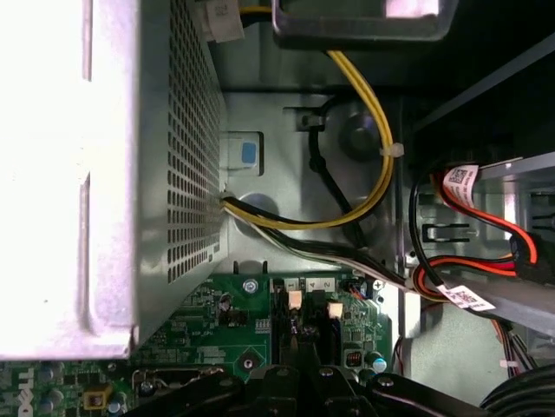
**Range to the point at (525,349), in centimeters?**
Approx. 16.2 centimeters.

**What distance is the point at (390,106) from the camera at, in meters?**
Approx. 0.207 meters.

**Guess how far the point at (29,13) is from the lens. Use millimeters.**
Approx. 52 millimeters.

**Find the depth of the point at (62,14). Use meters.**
Approx. 0.053 meters.

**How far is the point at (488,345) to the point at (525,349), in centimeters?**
Approx. 6.2 centimeters.

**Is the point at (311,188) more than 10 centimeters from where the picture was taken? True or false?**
True.

